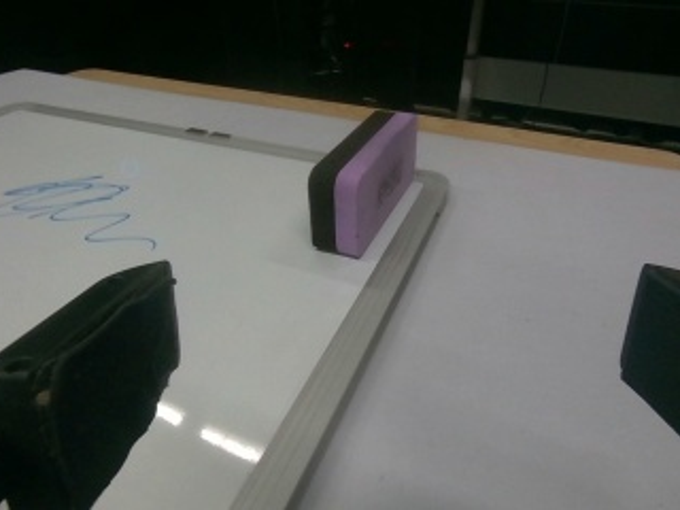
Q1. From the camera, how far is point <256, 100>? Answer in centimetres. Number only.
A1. 57

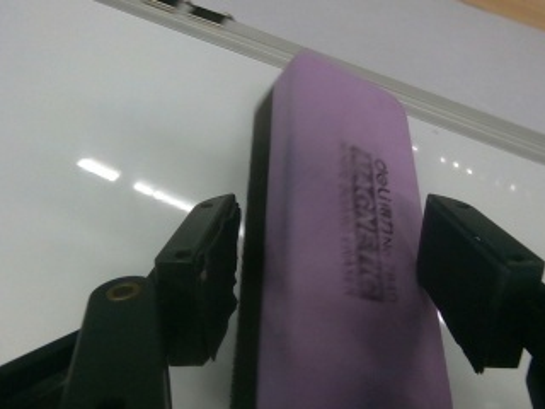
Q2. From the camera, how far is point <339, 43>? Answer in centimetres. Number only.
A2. 20

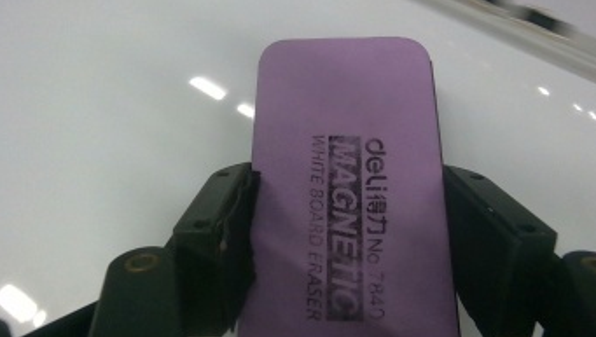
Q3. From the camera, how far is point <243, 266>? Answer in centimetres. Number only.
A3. 8

